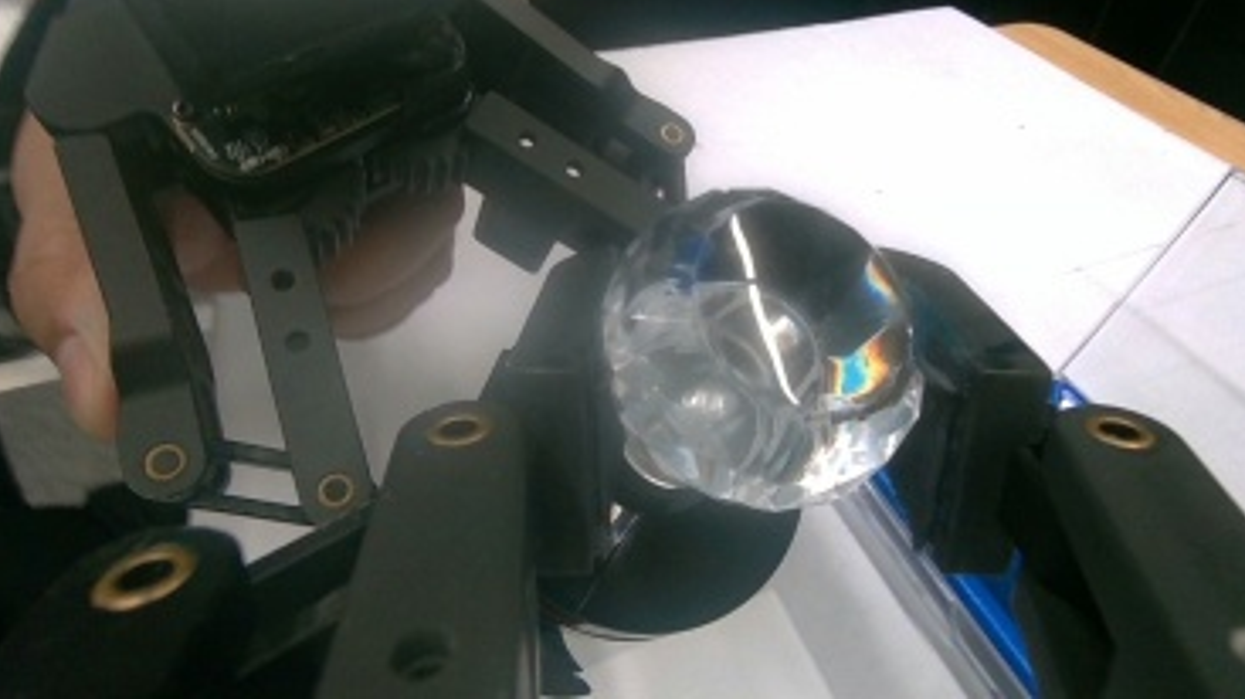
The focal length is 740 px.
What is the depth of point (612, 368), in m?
0.081
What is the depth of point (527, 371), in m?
0.075
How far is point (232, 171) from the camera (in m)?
0.110
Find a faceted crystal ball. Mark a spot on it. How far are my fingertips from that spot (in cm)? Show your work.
Where the fingertips would meet: pixel (742, 334), depth ~ 11.2 cm
Faceted crystal ball: pixel (768, 378), depth ~ 7.4 cm
Forward = object depth - fingertip depth = 7.4 - 11.2 = -3.8 cm
Right of the fingertips ~ 0.0 cm
Down from the fingertips ~ 0.2 cm
Straight-line distance = sqrt(forward**2 + right**2 + down**2) = sqrt((-3.8)**2 + 0.0**2 + 0.2**2) = 3.8 cm
